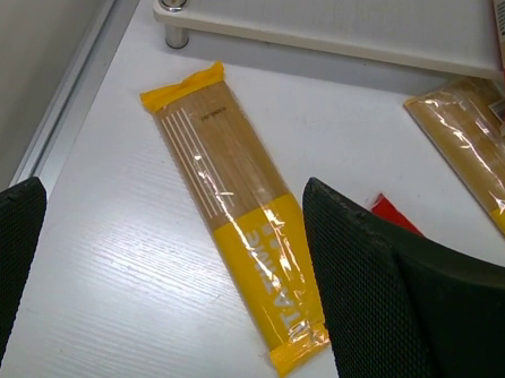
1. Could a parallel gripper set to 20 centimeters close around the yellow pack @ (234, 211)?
yes
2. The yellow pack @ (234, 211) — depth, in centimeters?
roughly 39.3 centimeters
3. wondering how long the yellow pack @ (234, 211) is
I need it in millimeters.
roughly 268 millimeters
